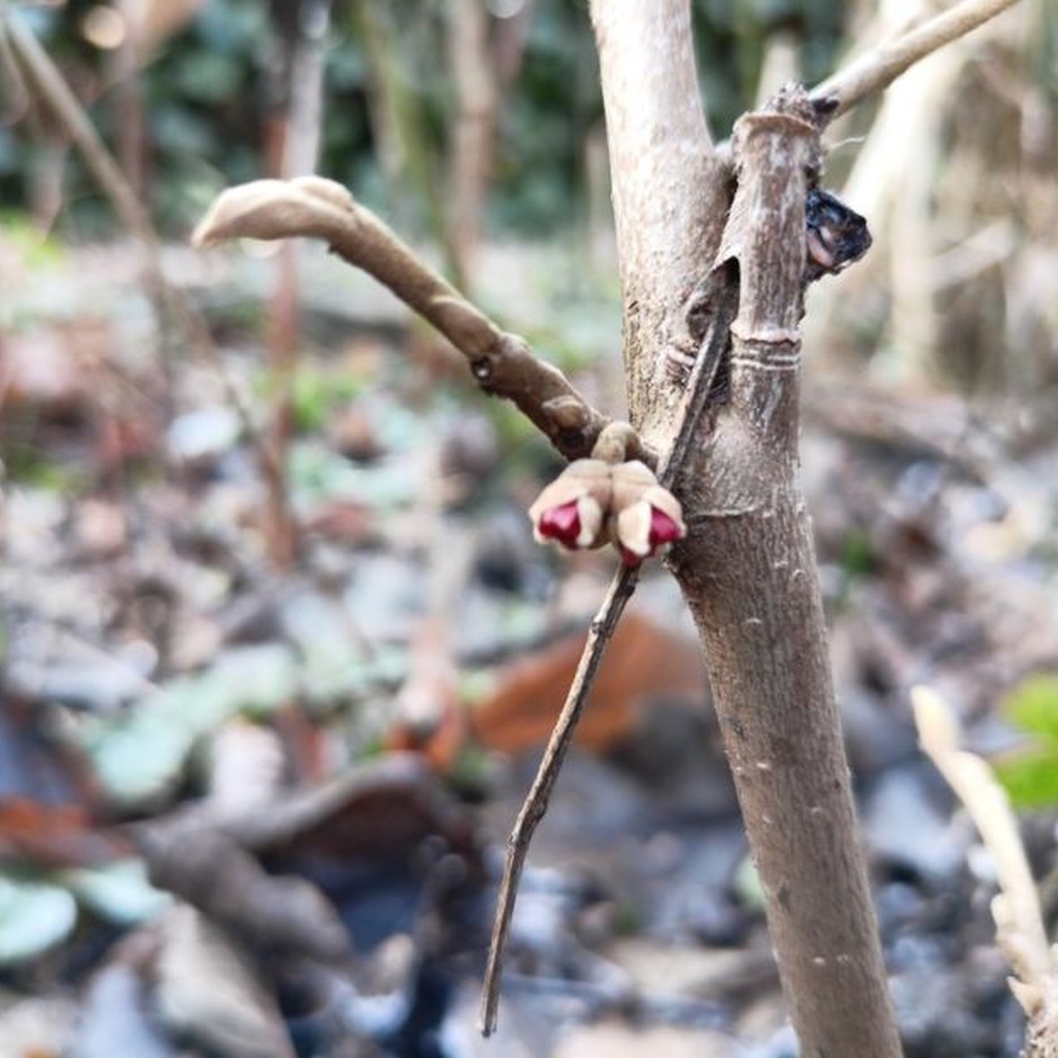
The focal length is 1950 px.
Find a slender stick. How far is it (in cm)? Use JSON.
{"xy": [587, 669], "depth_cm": 12.6}
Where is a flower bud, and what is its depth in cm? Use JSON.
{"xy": [643, 512], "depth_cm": 11.3}
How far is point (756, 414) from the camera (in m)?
0.130
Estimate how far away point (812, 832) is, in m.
0.141
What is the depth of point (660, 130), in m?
0.139
